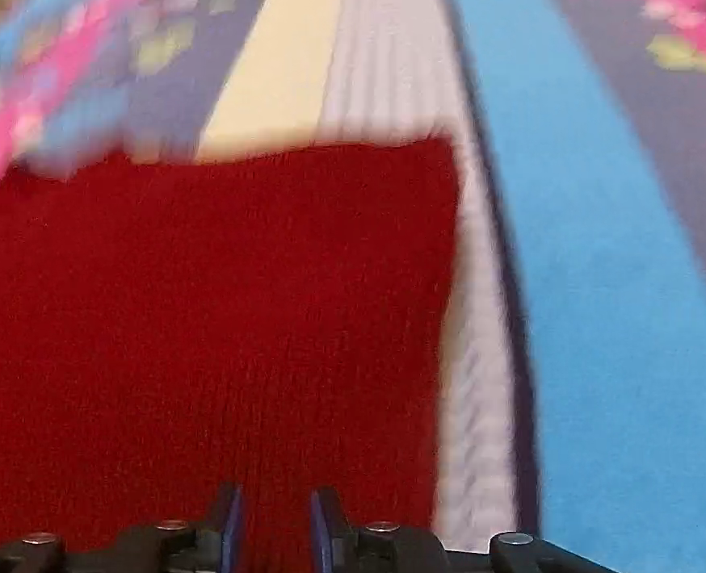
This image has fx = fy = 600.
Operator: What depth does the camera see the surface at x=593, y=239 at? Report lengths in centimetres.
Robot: Approximately 30.3 centimetres
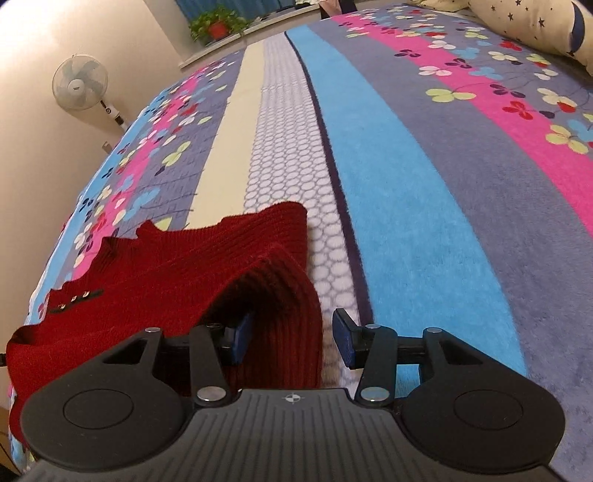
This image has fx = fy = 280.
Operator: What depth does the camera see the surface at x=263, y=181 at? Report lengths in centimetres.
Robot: Approximately 33.5 centimetres
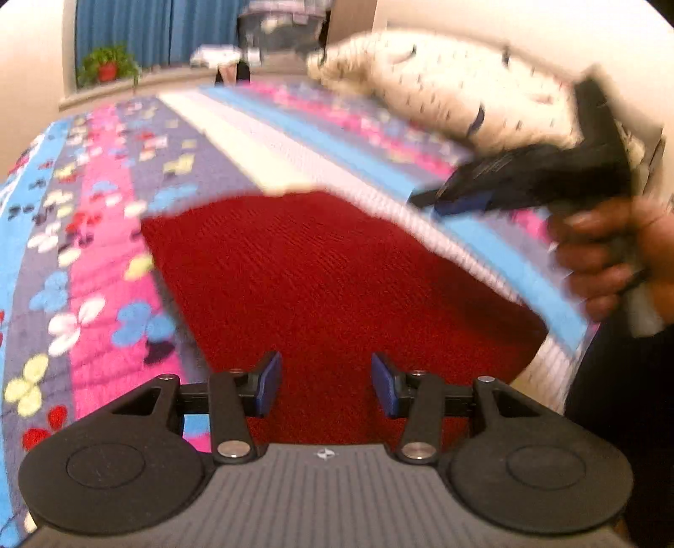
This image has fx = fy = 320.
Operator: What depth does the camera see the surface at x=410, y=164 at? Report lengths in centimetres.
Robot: Approximately 71.0 centimetres
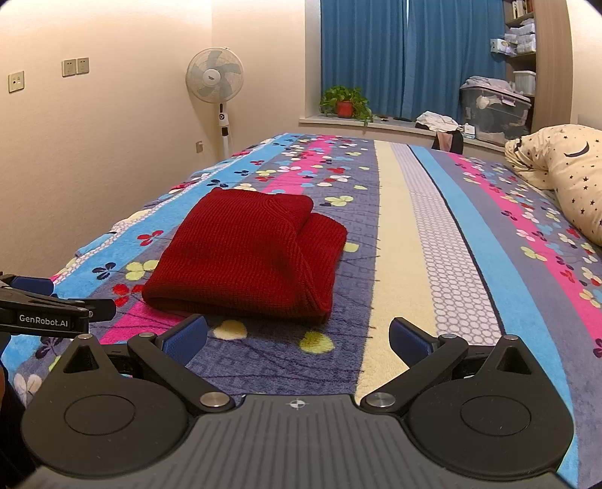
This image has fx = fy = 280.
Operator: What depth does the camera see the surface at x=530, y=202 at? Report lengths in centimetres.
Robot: Approximately 80.9 centimetres
